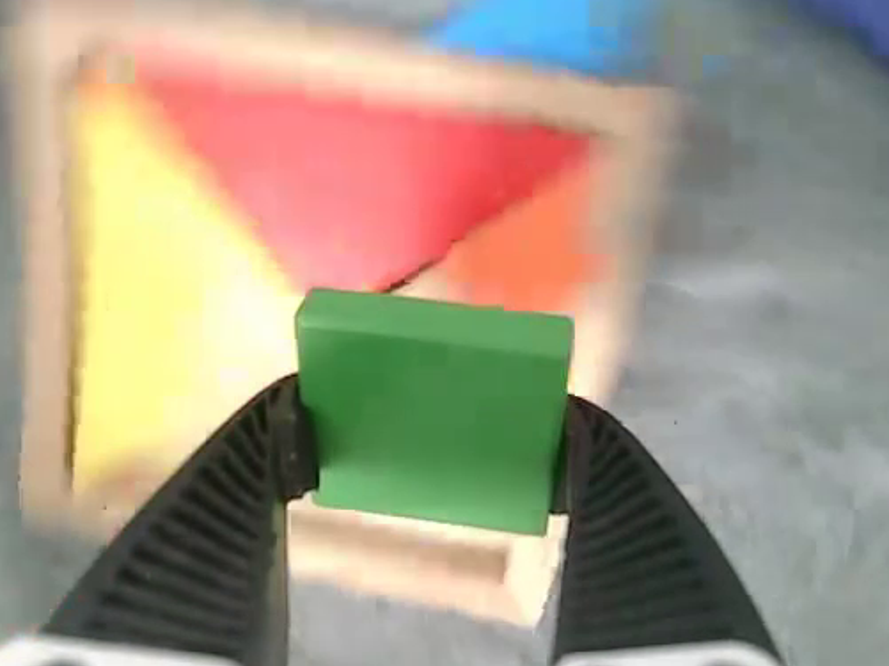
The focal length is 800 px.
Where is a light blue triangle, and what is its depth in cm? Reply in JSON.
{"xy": [575, 11], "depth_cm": 15.6}
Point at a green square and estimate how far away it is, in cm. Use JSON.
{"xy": [433, 398], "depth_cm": 11.5}
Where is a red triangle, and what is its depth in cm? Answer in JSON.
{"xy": [359, 192], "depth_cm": 16.0}
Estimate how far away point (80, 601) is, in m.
0.08
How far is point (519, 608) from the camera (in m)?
0.18
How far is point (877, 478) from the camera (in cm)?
17.6
